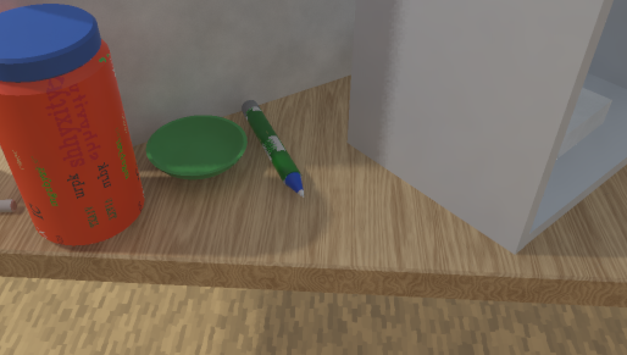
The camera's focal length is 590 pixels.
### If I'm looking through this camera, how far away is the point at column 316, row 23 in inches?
21.2 inches

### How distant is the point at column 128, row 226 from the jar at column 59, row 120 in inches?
4.1 inches

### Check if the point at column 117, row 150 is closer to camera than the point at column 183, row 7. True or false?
True

